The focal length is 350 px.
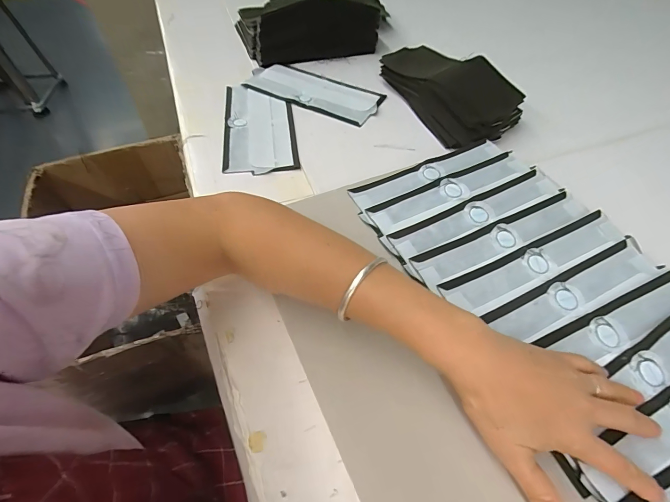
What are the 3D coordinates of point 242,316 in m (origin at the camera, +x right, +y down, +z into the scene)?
(-0.087, 0.062, 0.331)

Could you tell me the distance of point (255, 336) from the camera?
32.2 centimetres

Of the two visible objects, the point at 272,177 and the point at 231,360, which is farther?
the point at 272,177

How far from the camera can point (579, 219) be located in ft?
1.32

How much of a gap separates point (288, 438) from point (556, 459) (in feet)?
0.69

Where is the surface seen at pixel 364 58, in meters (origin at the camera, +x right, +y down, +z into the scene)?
(0.058, -0.380, 0.689)

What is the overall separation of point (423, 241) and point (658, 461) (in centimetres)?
25.9

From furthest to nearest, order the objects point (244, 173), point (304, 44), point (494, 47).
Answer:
point (494, 47) > point (304, 44) > point (244, 173)

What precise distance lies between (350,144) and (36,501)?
494 mm

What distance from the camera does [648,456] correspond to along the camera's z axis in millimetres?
272

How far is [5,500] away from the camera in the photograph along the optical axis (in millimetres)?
173

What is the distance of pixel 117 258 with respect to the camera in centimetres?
22.7

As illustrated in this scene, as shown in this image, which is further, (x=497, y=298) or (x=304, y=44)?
(x=304, y=44)

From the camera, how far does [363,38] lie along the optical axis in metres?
0.66

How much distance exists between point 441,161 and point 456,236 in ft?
0.43

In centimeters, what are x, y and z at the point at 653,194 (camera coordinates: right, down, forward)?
(43.0, -7.6, 47.0)

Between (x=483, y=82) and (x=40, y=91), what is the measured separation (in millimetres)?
2086

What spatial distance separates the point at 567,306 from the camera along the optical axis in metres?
0.34

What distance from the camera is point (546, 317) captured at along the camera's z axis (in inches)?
13.27

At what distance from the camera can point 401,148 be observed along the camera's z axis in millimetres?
533

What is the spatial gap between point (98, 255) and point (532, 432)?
31.0 centimetres

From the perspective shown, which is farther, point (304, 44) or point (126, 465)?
point (304, 44)

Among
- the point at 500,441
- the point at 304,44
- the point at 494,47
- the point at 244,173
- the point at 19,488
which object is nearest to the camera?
the point at 19,488
